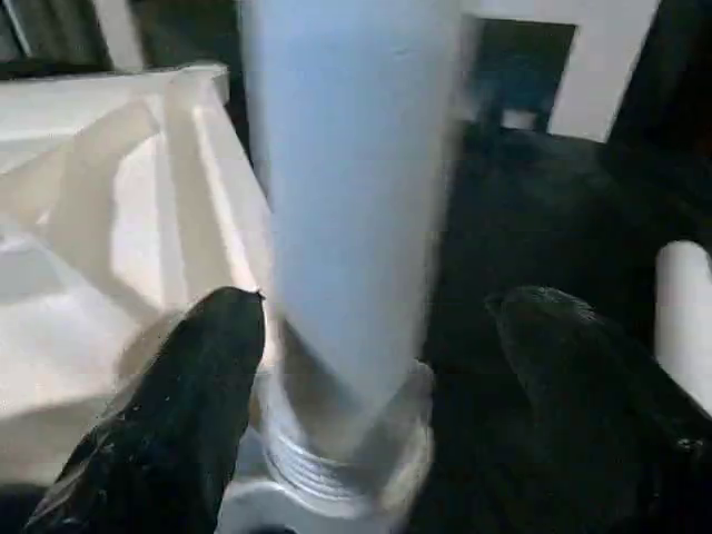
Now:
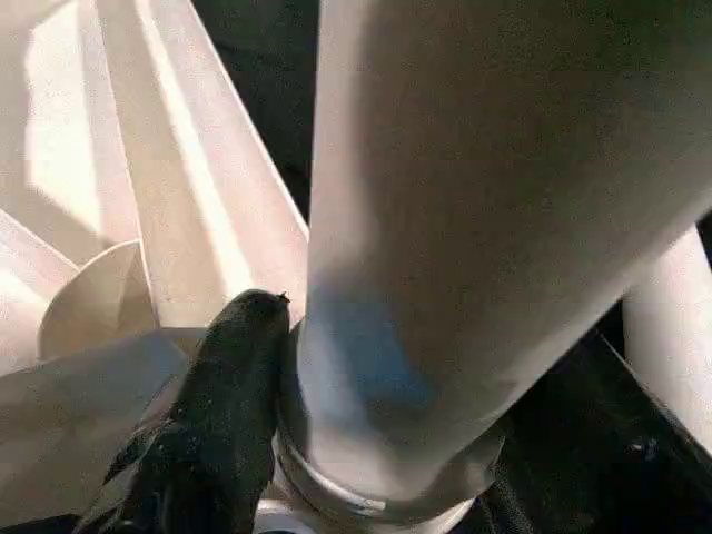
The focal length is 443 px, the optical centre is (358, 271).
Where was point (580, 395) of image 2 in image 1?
on the gripper
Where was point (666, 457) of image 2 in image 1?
on the gripper
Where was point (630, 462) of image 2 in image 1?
on the gripper
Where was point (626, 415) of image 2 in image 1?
on the gripper
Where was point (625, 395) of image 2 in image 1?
on the gripper
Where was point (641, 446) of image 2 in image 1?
on the gripper
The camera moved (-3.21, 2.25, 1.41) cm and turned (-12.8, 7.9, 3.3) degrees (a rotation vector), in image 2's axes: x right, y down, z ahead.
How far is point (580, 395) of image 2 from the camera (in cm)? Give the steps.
In image 1: it moves with the camera, so can't triangulate
Depth ≈ 7.3 cm
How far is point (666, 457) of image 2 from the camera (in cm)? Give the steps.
In image 1: it moves with the camera, so can't triangulate
Depth ≈ 6.1 cm
